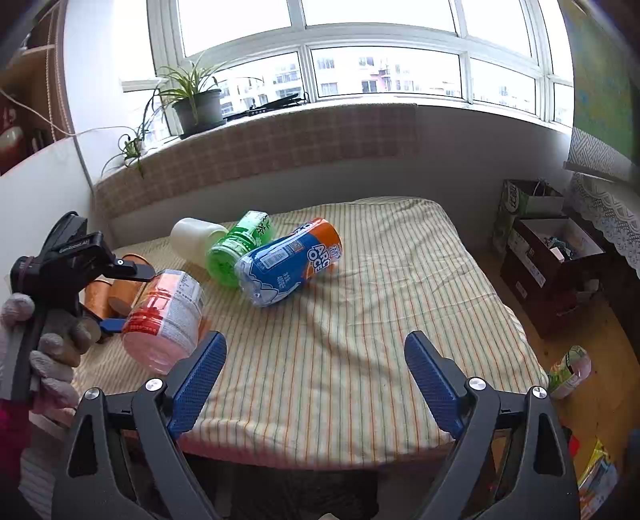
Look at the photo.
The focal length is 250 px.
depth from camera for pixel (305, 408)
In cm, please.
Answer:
18.9
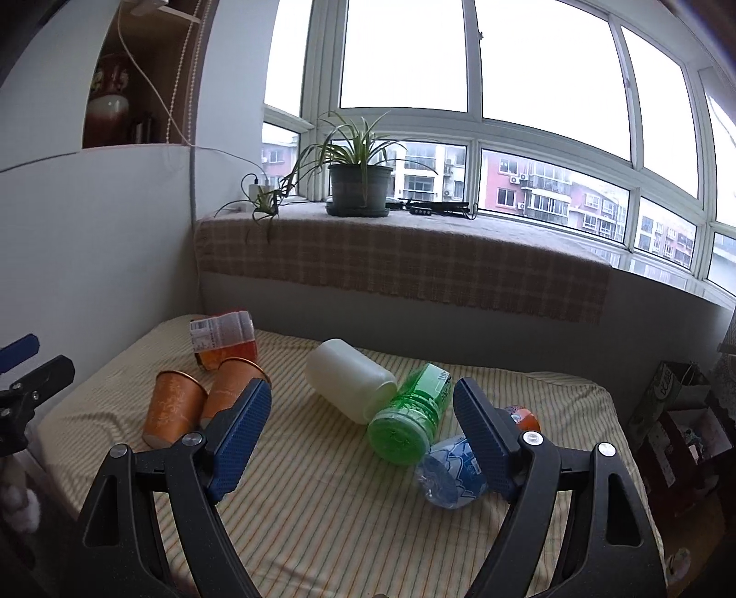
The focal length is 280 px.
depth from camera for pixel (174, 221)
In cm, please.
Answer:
54.5
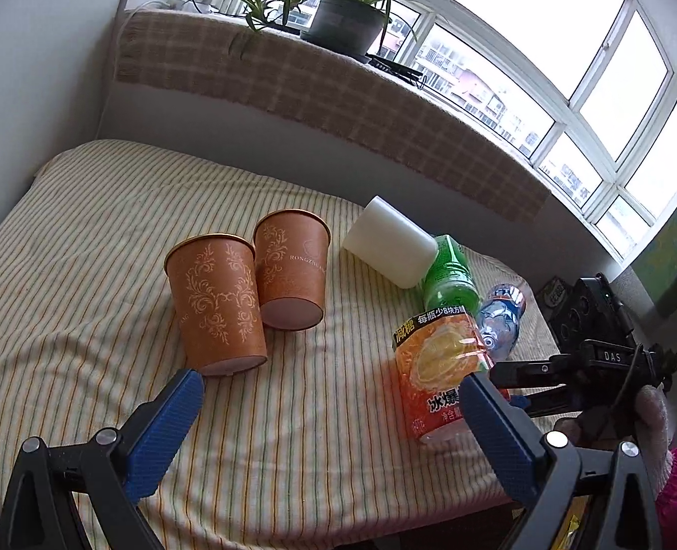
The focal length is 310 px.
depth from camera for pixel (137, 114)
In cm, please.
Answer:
40.1
